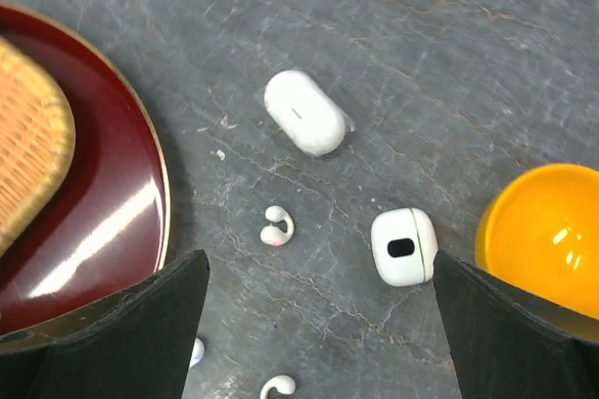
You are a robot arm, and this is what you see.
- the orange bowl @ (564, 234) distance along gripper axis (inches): 3.4
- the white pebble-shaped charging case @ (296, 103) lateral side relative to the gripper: left
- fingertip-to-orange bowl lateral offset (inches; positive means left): -6.7
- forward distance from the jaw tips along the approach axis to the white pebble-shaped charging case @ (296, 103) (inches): 6.1
